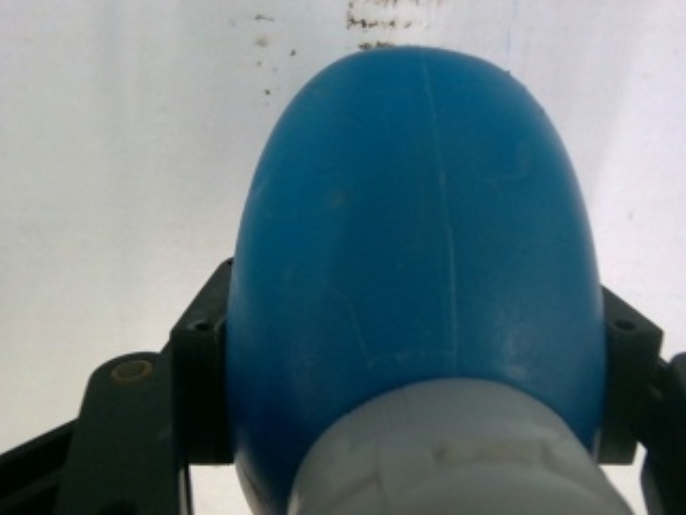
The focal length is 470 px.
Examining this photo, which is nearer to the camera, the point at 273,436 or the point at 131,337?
the point at 273,436

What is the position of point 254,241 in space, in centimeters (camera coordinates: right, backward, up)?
(-1.5, -7.8, 0.3)

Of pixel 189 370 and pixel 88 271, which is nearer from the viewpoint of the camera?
pixel 189 370

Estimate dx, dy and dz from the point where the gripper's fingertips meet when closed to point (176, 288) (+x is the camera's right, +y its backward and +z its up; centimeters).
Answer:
(-9.8, -13.6, -1.0)

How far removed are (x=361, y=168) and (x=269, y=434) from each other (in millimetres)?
43

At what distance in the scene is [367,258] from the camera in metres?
0.070

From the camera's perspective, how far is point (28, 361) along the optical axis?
10.10 inches

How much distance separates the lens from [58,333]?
0.253 m

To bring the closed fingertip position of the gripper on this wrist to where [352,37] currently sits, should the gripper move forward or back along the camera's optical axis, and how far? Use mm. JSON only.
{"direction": "forward", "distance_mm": 106}

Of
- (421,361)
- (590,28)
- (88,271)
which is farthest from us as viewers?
(88,271)

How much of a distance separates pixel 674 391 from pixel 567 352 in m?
0.018

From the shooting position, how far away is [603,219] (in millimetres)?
246

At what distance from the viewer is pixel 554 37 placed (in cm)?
22.1

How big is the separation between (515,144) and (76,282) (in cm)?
24.0

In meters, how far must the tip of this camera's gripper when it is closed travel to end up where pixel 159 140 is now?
0.165

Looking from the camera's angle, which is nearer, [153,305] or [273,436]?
[273,436]

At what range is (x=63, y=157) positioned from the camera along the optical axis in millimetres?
228

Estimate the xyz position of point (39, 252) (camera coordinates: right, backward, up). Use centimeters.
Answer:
(-15.6, -24.0, 0.3)

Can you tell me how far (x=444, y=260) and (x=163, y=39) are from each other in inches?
8.00

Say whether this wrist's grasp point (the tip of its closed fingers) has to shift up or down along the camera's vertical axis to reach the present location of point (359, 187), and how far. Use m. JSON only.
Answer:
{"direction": "up", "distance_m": 0.017}

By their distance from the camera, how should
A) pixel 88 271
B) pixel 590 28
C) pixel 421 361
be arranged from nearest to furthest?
1. pixel 421 361
2. pixel 590 28
3. pixel 88 271

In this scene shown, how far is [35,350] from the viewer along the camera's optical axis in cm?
25.5

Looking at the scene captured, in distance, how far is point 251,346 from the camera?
0.074 metres

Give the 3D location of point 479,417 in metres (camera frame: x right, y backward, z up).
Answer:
(0.016, -0.055, -0.019)

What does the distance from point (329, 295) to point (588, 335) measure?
0.141ft

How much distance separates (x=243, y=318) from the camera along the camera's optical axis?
0.076 m

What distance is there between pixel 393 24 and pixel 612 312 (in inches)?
7.04
